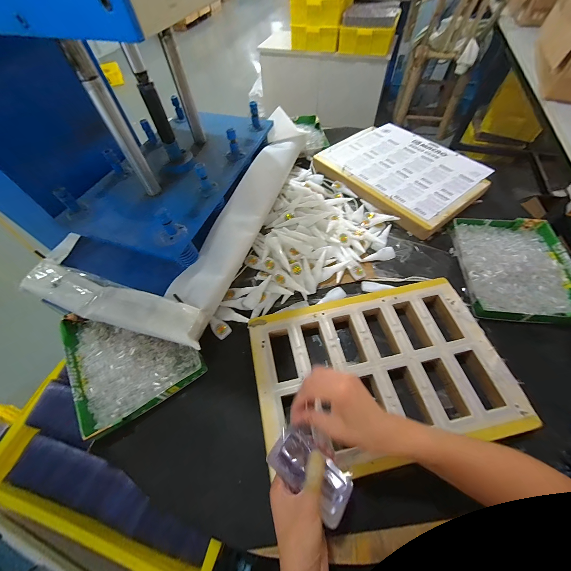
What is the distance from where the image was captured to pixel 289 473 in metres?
0.30

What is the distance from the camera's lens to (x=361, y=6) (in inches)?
65.78

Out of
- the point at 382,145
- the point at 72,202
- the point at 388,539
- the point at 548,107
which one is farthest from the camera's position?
the point at 548,107

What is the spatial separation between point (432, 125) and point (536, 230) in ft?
7.20

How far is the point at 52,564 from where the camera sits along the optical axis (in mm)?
481

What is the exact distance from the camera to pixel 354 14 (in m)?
1.70

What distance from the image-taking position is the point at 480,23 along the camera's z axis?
1.68 meters

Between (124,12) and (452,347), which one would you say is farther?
(452,347)

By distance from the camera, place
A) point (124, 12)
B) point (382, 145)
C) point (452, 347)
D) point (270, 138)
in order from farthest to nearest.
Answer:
point (382, 145), point (270, 138), point (452, 347), point (124, 12)

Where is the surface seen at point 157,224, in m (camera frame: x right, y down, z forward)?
(-0.243, -0.116, 0.470)

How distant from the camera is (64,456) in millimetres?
607

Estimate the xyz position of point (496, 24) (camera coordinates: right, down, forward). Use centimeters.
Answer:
(138.4, -171.5, 162.0)

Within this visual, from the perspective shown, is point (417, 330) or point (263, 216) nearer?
point (417, 330)

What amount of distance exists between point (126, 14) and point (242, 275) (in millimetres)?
428

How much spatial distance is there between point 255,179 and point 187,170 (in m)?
0.15

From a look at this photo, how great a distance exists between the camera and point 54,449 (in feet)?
2.00

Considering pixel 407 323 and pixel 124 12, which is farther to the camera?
pixel 407 323

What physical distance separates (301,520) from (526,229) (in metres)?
0.77

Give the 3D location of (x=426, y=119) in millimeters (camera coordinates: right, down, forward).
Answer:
(1251, -1473, 2190)

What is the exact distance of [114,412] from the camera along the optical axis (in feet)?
1.38

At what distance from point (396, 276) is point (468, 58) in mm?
2203

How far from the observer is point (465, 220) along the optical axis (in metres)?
0.60

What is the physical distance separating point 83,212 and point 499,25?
2.58 m
